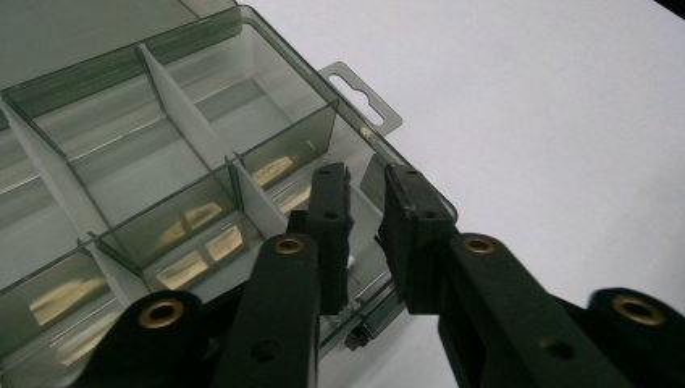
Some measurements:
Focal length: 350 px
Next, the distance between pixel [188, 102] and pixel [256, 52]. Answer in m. Best guess: 0.055 metres.
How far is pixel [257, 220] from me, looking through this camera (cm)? It's roughly 14.0 centimetres from the lens.
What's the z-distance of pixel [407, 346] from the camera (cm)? Maybe 14.0 centimetres.
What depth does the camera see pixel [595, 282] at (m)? About 0.167 metres.
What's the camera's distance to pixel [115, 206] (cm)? 14.5 centimetres.
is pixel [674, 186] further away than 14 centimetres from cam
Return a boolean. true
